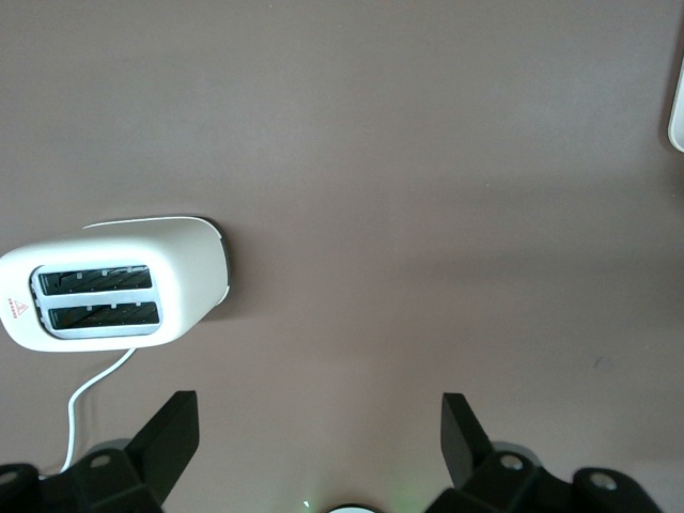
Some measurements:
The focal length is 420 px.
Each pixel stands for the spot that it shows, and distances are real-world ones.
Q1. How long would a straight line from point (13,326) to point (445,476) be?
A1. Around 64.3 cm.

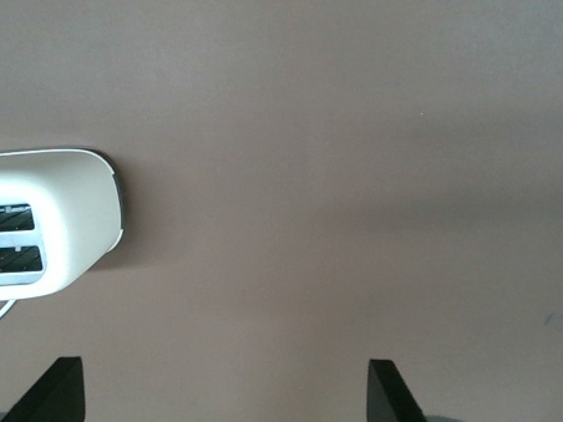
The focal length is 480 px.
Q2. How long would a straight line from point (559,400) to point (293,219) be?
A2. Around 44.2 cm.

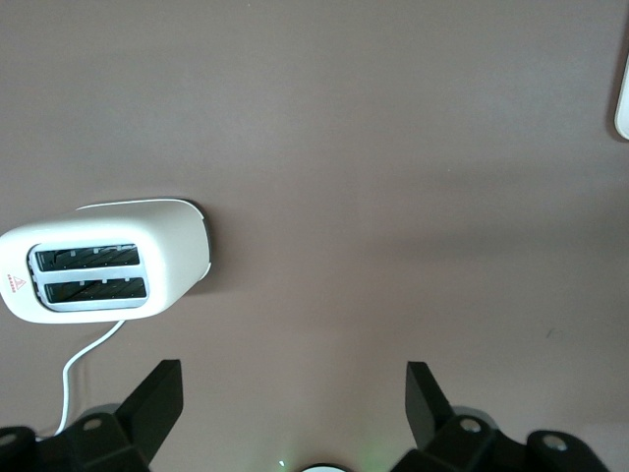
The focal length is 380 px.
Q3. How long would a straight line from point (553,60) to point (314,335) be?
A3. Around 53.7 cm.

